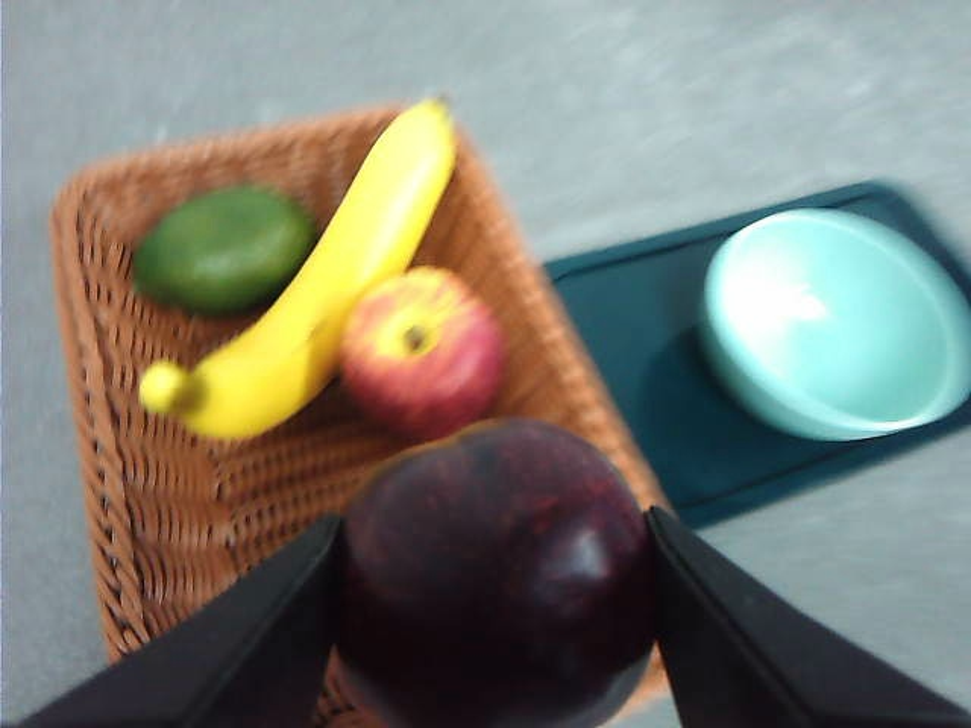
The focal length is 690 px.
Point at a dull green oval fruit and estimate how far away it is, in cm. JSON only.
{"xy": [223, 254], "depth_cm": 30.9}
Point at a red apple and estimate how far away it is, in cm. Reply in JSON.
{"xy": [422, 352], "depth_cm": 27.8}
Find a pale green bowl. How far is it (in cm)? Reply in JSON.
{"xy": [838, 326], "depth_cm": 38.3}
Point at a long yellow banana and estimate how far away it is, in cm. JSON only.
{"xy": [275, 367], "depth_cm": 28.3}
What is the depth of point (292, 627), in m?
0.094
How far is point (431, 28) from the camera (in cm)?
49.2
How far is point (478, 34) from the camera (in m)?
0.493
